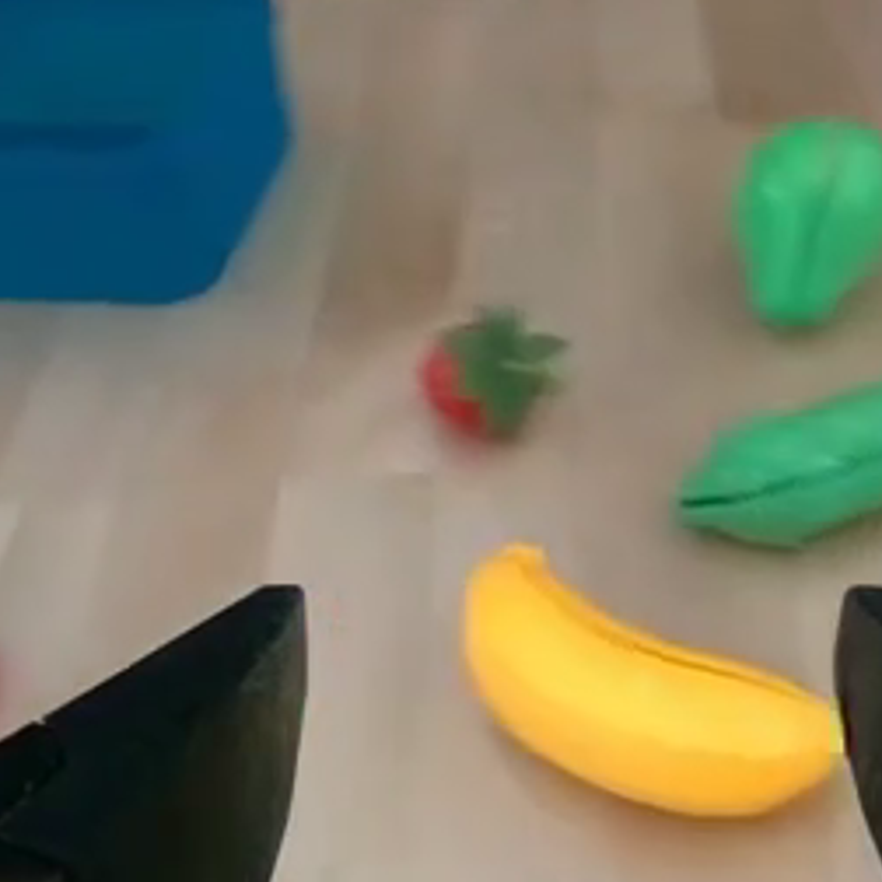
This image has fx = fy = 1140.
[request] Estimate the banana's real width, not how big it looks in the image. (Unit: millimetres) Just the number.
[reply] 34
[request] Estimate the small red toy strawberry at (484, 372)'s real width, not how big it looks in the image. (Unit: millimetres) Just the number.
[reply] 33
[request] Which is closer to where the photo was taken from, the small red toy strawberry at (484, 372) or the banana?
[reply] banana
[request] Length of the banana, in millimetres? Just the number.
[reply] 85
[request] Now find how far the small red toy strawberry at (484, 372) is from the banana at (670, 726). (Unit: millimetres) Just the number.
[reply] 119
